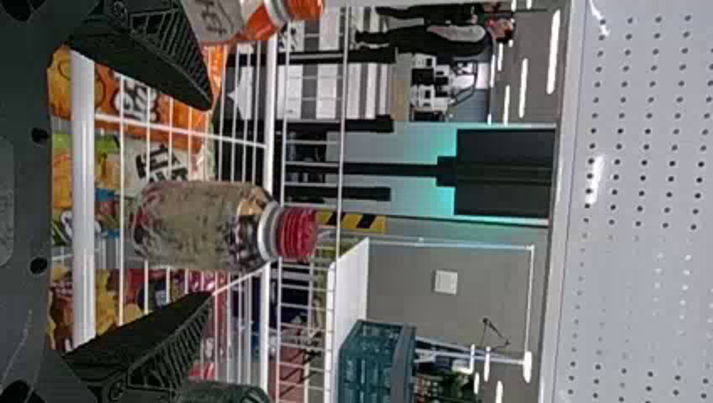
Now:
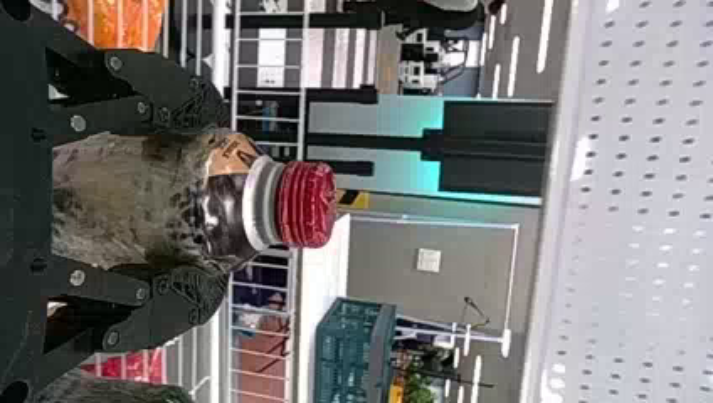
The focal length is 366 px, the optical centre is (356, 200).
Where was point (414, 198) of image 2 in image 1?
[430, 222]
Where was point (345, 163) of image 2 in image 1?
[365, 190]
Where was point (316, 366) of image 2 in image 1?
[340, 388]
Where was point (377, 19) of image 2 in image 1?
[391, 54]
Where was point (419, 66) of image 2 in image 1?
[430, 89]
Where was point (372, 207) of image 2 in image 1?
[389, 230]
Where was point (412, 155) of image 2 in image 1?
[427, 181]
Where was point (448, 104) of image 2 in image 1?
[461, 132]
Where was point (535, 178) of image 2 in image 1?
[544, 200]
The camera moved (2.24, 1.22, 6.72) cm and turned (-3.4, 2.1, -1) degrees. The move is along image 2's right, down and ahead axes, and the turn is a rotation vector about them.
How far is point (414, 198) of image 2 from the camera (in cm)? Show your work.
In image 1: (430, 222)
Lens distortion: small
With the camera's turn undone = (430, 222) rotated by (3.4, -2.1, 1) degrees = (416, 201)
Shift in y = 201 - 198 = 3 px, too small to triangulate
Depth by eye ≈ 206.0 cm
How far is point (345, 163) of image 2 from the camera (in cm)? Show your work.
In image 1: (365, 190)
Lens distortion: small
With the camera's turn undone = (365, 190) rotated by (3.4, -2.1, 1) degrees = (352, 168)
Shift in x = 352 - 345 = 7 px, too small to triangulate
Depth by eye ≈ 162.1 cm
